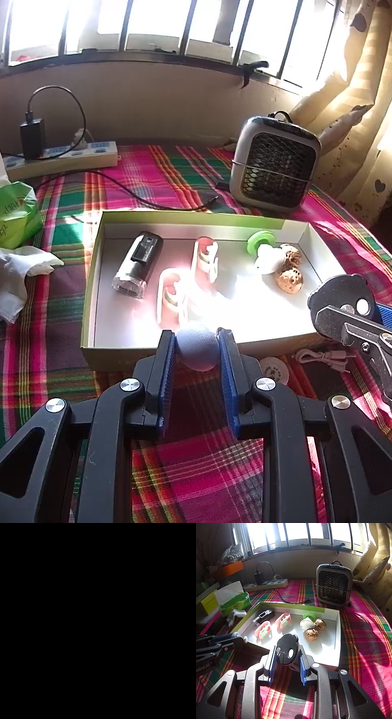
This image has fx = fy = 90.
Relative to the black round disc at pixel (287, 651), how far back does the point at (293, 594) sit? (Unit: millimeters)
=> 283 mm
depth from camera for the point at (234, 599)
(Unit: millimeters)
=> 321 mm
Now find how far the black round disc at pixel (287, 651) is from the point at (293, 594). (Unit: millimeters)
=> 319 mm
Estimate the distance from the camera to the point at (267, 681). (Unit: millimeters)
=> 62 mm
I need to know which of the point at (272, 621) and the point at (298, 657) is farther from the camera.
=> the point at (272, 621)
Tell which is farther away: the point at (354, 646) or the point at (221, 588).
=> the point at (221, 588)
